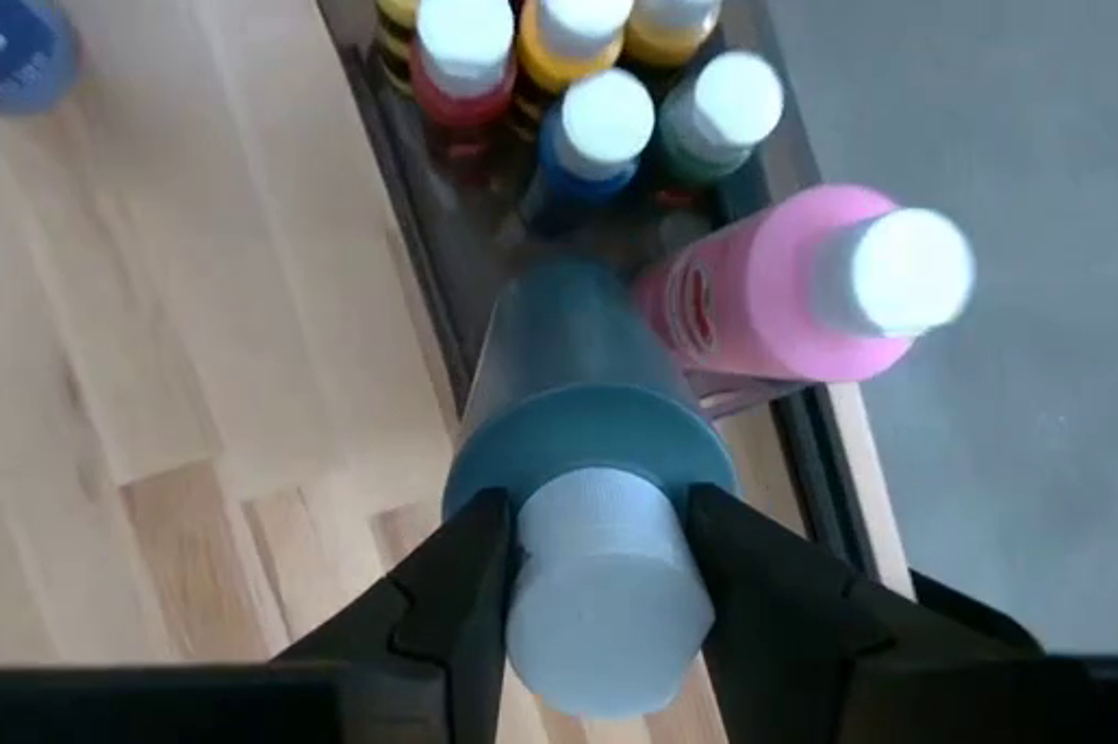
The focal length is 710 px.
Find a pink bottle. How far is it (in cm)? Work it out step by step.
Pixel: (802, 296)
Endpoints: (773, 210), (854, 380)
Size in the image = √((854 - 773)² + (380 - 210)²) = 188 px
Physical size ≈ 4.7 cm
Distance = focal length · physical size / size in the image = 710 · 4.7 / 188 = 17.8 cm
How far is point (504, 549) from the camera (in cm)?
8.6
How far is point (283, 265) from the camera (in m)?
0.29
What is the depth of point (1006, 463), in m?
1.29
